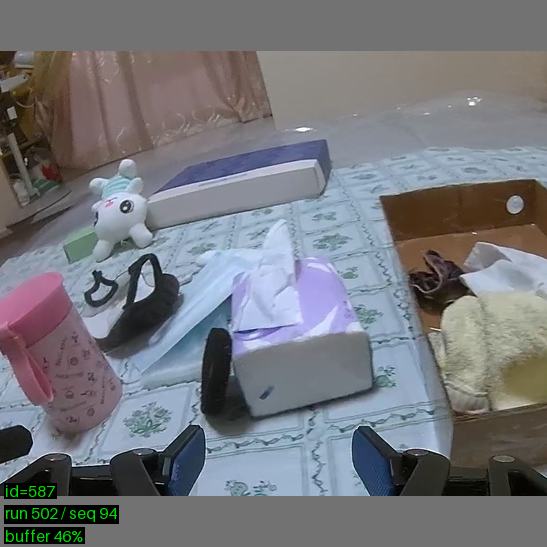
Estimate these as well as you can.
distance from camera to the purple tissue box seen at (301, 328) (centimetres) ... 27.1
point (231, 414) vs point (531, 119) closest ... point (231, 414)
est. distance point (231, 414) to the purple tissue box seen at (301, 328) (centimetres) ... 9.8
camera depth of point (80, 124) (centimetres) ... 212.4
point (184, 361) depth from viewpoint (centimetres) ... 37.9
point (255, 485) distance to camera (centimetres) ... 24.3
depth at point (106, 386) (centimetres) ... 34.8
